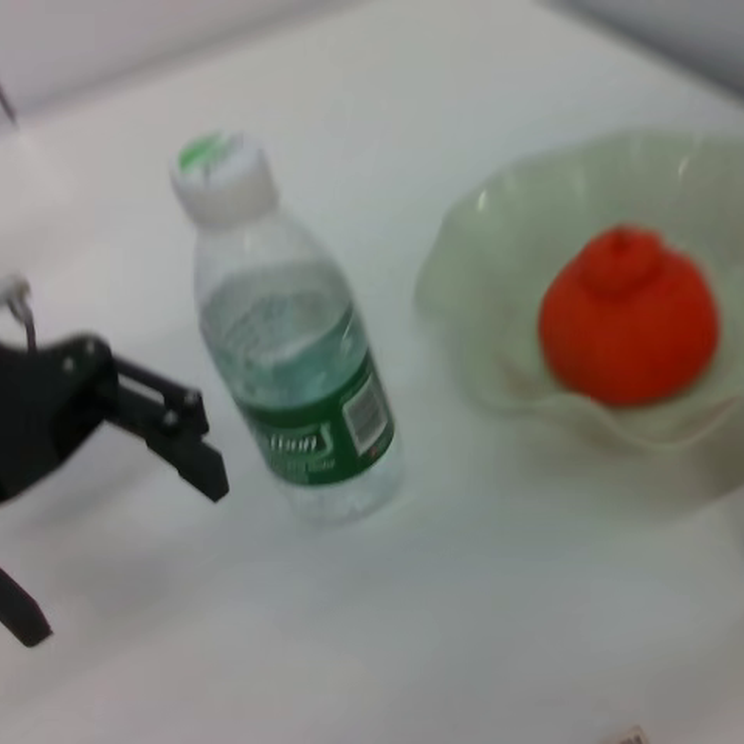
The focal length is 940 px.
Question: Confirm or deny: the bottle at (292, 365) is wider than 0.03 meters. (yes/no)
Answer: yes

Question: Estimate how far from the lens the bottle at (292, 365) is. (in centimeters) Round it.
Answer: ~35 centimeters

